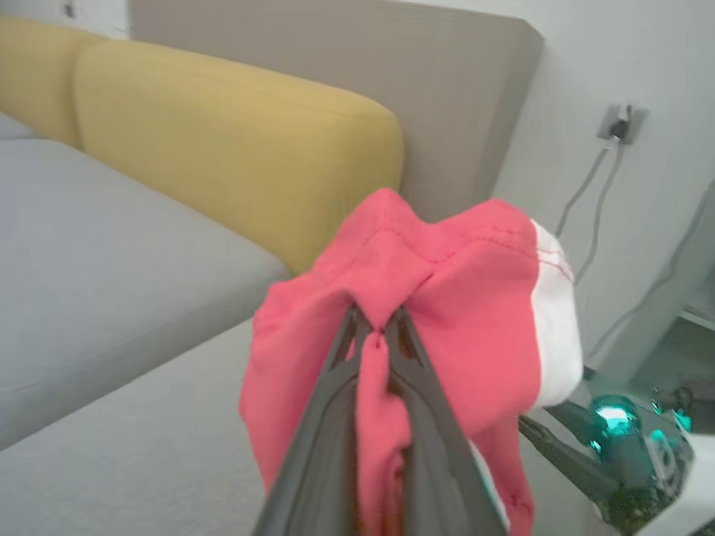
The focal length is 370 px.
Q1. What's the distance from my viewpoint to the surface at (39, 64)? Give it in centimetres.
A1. 115.3 centimetres.

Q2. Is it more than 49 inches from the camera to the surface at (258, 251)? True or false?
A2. False.

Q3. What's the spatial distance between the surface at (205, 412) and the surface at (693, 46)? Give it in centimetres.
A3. 113.1 centimetres.

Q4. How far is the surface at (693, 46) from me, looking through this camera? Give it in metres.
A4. 0.718 metres.

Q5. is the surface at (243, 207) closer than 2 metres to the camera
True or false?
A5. True.

